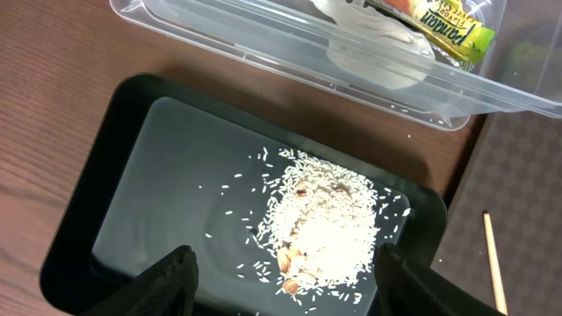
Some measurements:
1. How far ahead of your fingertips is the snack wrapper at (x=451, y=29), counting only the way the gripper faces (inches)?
approx. 7.7 in
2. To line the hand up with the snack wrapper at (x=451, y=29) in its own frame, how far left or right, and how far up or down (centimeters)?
14.4 cm to the right / 6.5 cm up
